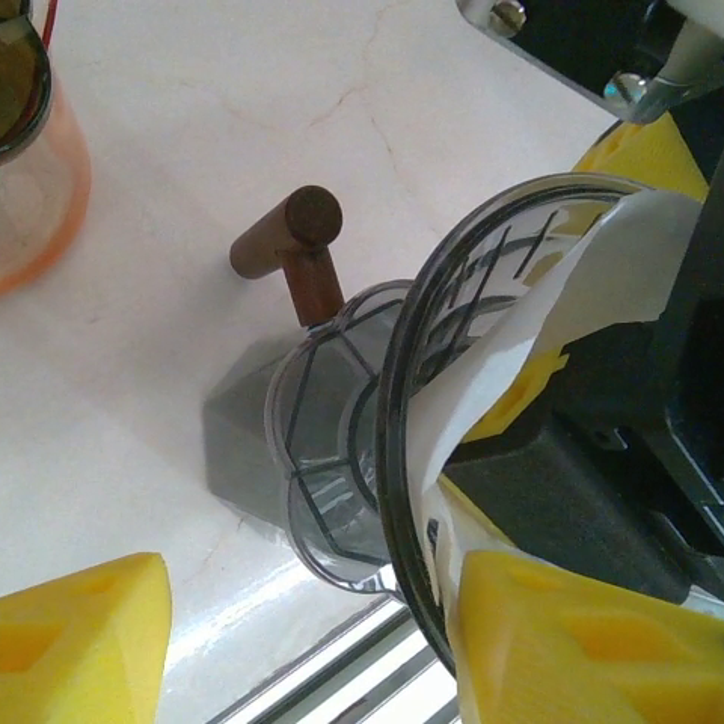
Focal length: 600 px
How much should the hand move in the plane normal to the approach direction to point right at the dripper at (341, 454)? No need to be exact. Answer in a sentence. In the end effector's frame, pointing the fingers straight at the dripper at (341, 454) calls for a shift of 8 mm right and 23 mm down.
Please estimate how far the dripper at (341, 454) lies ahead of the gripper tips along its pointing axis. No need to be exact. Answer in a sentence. Ignoring sideways offset, the dripper at (341, 454) is ahead of the fingertips along the tool axis by 68 mm.
